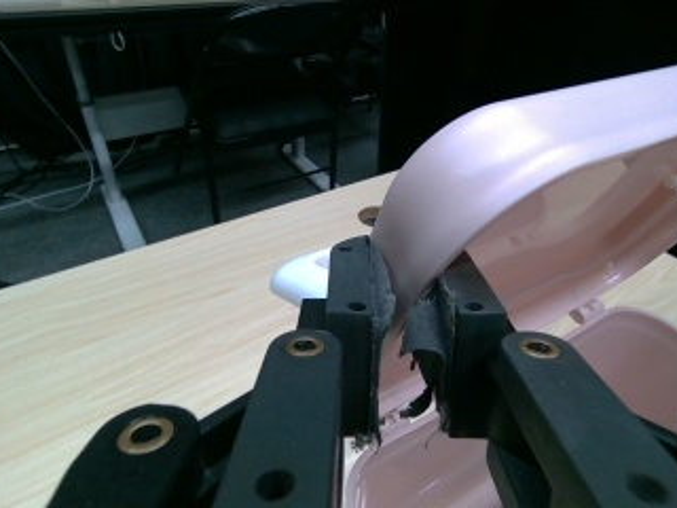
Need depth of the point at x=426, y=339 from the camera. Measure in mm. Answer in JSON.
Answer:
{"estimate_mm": 83}
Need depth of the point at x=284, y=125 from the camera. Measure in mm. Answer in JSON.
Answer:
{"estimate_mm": 1381}
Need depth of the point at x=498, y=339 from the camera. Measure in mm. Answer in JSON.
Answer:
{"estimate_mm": 76}
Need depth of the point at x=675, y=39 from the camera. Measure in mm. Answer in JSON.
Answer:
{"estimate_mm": 756}
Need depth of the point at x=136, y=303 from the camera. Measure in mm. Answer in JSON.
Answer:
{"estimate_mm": 444}
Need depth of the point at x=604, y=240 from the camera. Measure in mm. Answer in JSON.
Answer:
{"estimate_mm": 238}
